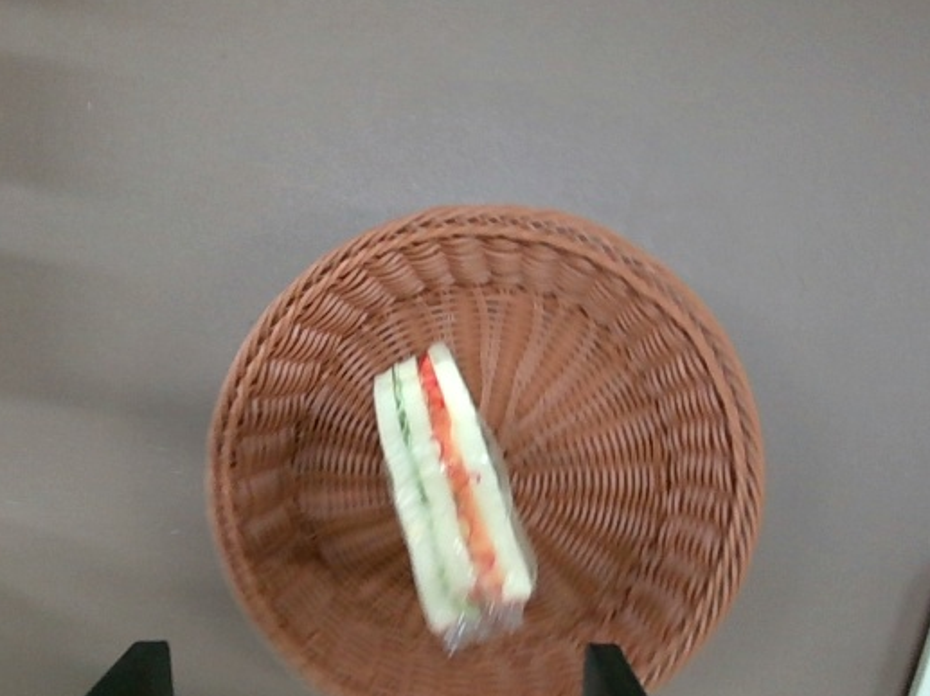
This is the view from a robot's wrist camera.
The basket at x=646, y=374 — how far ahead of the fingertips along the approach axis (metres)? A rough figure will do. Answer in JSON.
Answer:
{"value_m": 0.24}
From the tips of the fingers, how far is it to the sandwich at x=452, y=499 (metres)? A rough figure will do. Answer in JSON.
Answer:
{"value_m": 0.17}
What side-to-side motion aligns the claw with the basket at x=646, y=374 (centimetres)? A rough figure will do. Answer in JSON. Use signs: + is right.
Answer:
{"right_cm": 13}
